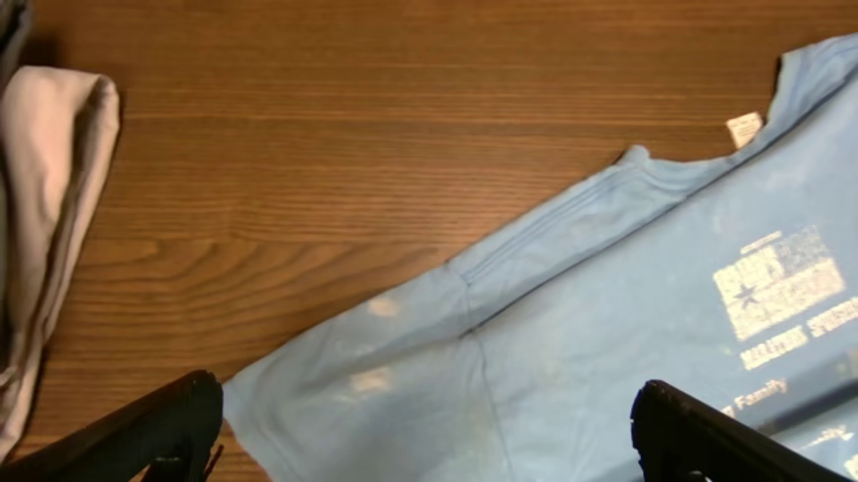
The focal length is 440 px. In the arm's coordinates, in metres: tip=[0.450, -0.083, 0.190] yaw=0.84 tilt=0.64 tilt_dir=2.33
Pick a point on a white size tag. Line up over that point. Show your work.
White size tag: at (743, 126)
Spot straight below the gripper: (409, 348)
Gap right in the picture ≈ 0.249 m
Gap up in the picture ≈ 0.166 m
Picture right, in the arm's axes = (cos(yaw), sin(yaw)) = (cos(0.84), sin(0.84)) = (0.667, 0.745)
Picture up, in the arm's axes = (-sin(yaw), cos(yaw)) = (-0.745, 0.667)
Move = gap right · picture right + gap up · picture up = 0.249 · (0.667, 0.745) + 0.166 · (-0.745, 0.667) = (0.042, 0.296) m
Goal = tip + move = (0.450, -0.083) + (0.042, 0.296) = (0.492, 0.213) m
Distance to move = √(0.042² + 0.296²) = 0.299 m
Lined up already (within 0.02 m)? 0.299 ≥ 0.02, so no
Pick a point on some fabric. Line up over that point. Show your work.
Fabric: at (672, 276)
Spot straight below the gripper: (409, 348)
Gap right in the picture ≈ 0.182 m
Gap up in the picture ≈ 0.050 m
Picture right, in the arm's axes = (cos(yaw), sin(yaw)) = (cos(0.84), sin(0.84)) = (0.667, 0.745)
Picture up, in the arm's axes = (-sin(yaw), cos(yaw)) = (-0.745, 0.667)
Move = gap right · picture right + gap up · picture up = 0.182 · (0.667, 0.745) + 0.050 · (-0.745, 0.667) = (0.084, 0.169) m
Goal = tip + move = (0.450, -0.083) + (0.084, 0.169) = (0.534, 0.086) m
Distance to move = √(0.084² + 0.169²) = 0.189 m
Lined up already (within 0.02 m)? 0.189 ≥ 0.02, so no
